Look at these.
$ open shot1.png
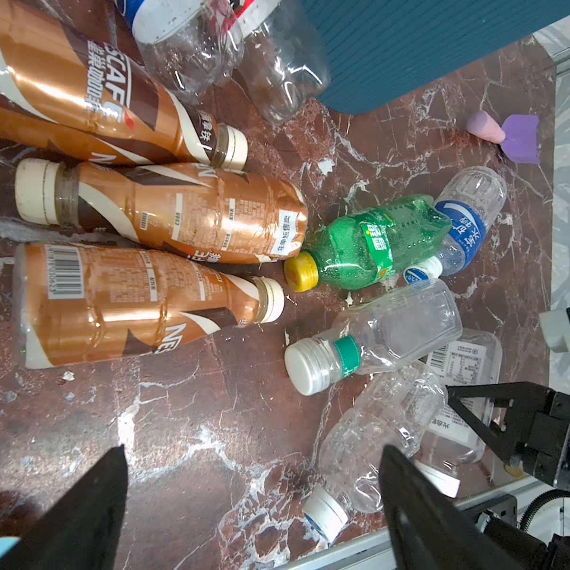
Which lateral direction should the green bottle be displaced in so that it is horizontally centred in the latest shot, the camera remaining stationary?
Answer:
left
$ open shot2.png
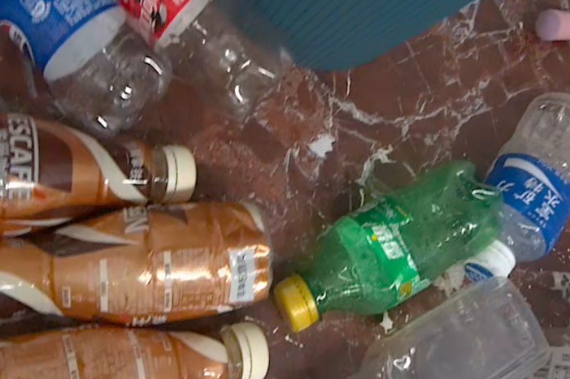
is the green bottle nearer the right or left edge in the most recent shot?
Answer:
right
